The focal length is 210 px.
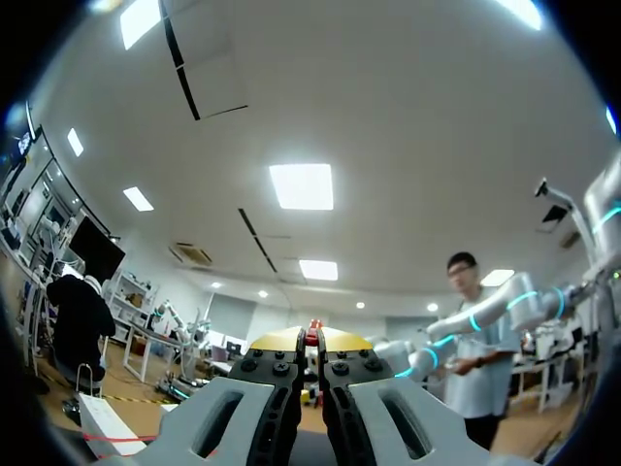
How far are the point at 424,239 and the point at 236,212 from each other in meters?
2.485

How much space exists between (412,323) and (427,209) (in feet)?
12.827

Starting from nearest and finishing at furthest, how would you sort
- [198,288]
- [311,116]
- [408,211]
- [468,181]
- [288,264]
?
[311,116] < [468,181] < [408,211] < [288,264] < [198,288]

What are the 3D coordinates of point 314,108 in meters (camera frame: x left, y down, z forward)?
(0.001, -1.013, 1.346)

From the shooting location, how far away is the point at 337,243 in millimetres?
2773

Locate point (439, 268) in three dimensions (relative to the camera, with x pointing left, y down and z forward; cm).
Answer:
(-204.4, 46.5, 292.9)

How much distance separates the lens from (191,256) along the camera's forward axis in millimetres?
3962

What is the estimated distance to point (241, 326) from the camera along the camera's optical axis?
17.294 feet

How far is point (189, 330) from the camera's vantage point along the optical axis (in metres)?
2.600

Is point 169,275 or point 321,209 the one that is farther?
point 169,275

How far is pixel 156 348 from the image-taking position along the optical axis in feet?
11.503

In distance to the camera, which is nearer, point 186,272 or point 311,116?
point 311,116

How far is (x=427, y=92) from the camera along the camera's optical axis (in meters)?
1.034

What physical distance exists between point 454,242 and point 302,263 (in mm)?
2369

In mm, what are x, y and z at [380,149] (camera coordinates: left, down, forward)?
(-558, -765, 1562)

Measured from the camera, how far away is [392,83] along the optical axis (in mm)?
1054

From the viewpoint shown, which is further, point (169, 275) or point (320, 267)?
point (169, 275)

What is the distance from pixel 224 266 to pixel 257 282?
80.1 cm

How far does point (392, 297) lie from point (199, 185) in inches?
152.37

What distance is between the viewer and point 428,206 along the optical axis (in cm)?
196.5

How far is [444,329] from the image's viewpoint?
2.122 ft

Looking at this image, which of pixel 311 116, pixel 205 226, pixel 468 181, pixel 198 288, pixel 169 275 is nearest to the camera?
pixel 311 116

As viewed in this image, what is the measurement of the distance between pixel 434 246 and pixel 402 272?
0.837m
